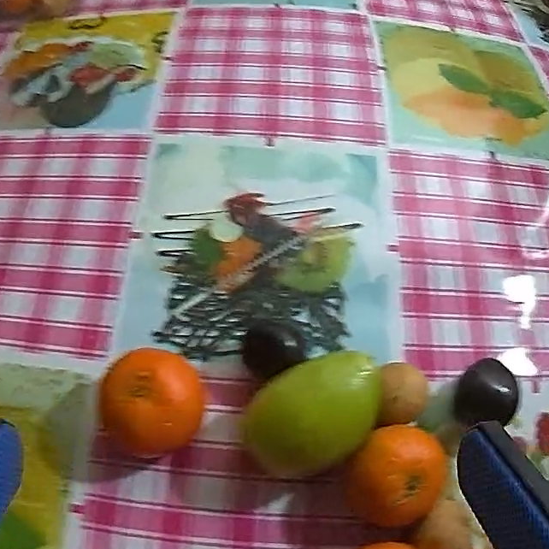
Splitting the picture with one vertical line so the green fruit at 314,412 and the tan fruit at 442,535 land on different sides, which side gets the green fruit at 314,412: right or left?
left
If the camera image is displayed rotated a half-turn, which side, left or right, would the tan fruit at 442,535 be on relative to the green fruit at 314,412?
left
